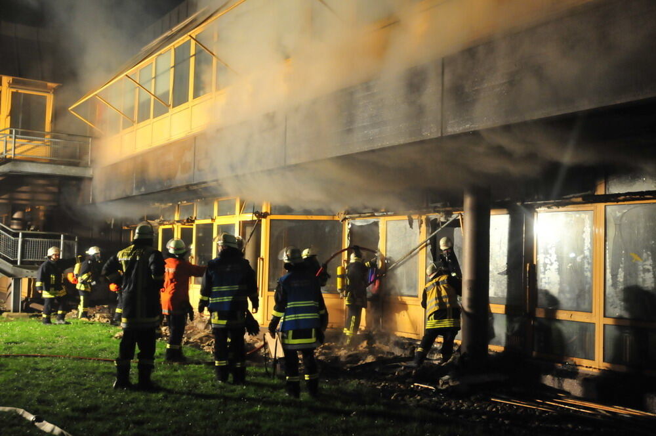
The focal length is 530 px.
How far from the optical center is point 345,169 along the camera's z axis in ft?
28.0

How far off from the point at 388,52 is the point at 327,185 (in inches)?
133

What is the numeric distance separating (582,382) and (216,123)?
24.8 ft

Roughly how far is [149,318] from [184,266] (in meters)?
2.01

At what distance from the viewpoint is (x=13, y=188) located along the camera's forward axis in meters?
17.8

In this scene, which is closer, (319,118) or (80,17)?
(319,118)

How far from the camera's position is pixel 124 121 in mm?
15352

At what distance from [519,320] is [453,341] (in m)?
0.98

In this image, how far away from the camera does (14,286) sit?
13891mm

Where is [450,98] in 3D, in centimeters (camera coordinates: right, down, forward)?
(139, -136, 601)

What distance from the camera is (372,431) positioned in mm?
4637

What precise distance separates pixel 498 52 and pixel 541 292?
340 centimetres

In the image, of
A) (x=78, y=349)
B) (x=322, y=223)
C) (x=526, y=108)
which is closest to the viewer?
(x=526, y=108)

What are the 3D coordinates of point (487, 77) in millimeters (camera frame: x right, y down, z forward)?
(1693, -1490, 5617)

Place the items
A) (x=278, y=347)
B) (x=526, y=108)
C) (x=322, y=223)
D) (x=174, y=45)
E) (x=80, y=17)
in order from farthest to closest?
(x=80, y=17) > (x=174, y=45) > (x=322, y=223) > (x=278, y=347) > (x=526, y=108)

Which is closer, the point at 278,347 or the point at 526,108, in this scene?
the point at 526,108

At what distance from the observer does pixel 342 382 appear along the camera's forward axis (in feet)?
21.3

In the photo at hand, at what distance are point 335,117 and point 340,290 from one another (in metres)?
3.27

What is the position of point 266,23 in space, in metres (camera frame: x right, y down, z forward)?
(-1.06, -3.38, 9.16)

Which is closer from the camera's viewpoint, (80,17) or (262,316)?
(262,316)

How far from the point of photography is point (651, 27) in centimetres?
450

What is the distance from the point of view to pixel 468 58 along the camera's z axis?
585cm

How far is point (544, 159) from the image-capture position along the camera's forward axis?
6.73 metres
